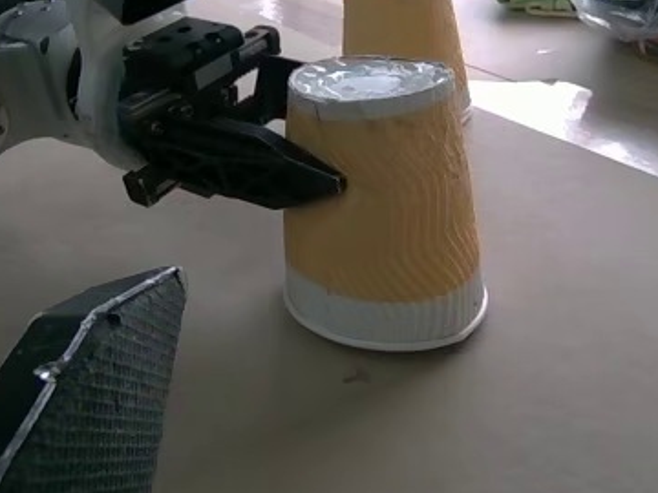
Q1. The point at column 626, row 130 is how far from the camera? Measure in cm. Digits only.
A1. 36

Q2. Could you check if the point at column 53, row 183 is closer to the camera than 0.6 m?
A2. Yes

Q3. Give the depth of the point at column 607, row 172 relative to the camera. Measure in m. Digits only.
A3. 0.33

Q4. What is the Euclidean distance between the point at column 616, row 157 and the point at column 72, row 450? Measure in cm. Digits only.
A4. 32

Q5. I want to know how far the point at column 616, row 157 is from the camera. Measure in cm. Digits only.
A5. 34

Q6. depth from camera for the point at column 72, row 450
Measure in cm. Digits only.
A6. 7

